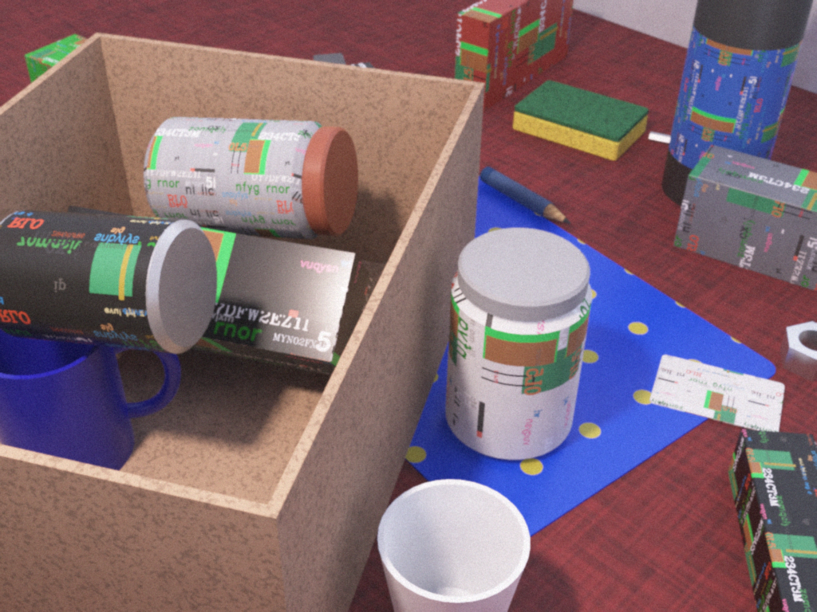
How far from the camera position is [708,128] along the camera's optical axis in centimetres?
83.4

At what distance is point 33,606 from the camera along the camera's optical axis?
488 millimetres

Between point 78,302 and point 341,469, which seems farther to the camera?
point 78,302

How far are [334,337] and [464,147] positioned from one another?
154 millimetres

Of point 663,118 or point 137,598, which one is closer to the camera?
point 137,598

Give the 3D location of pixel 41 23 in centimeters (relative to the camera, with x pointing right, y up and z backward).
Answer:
(-44.0, 33.9, -119.1)

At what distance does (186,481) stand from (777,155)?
0.65 metres

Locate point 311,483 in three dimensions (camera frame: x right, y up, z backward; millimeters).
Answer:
(-42, -77, -433)

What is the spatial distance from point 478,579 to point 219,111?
0.41 metres

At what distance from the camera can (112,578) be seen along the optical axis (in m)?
0.45

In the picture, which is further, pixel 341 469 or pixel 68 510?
pixel 341 469

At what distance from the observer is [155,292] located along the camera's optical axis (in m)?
0.52

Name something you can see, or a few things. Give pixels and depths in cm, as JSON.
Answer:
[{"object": "jar", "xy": [516, 342], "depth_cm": 57.7}, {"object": "card", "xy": [718, 394], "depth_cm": 69.5}]

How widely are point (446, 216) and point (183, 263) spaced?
18.1cm

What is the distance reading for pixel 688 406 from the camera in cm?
68.6

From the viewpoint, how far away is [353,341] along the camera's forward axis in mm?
476

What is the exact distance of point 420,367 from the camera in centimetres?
64.2

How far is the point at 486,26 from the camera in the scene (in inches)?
38.22
